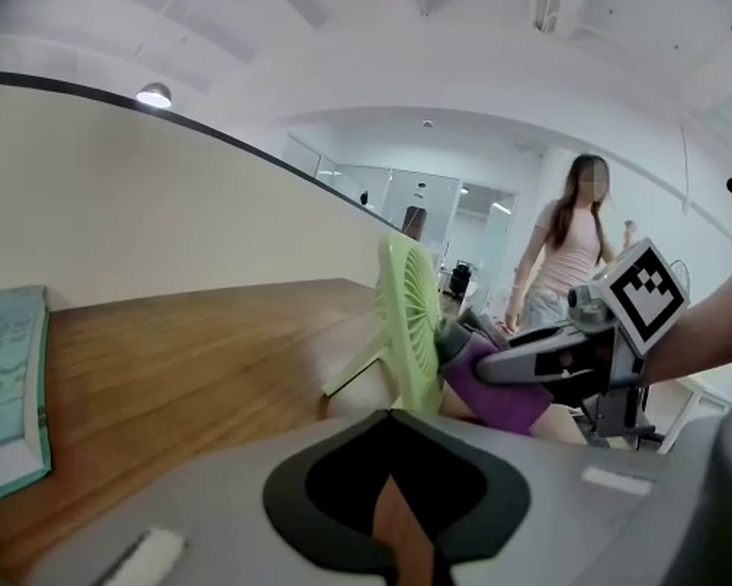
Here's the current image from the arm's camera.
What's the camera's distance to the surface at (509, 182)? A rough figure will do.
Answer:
About 291 cm.
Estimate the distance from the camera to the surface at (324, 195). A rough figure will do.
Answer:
About 58 cm.
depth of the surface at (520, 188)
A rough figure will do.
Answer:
About 284 cm.
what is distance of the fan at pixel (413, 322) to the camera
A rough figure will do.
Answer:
About 14 cm.
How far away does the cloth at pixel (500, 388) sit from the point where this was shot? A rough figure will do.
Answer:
About 16 cm.
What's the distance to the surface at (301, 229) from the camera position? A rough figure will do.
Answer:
About 54 cm.
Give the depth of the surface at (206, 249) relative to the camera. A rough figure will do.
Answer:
About 34 cm.
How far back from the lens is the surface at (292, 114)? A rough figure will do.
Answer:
About 221 cm.
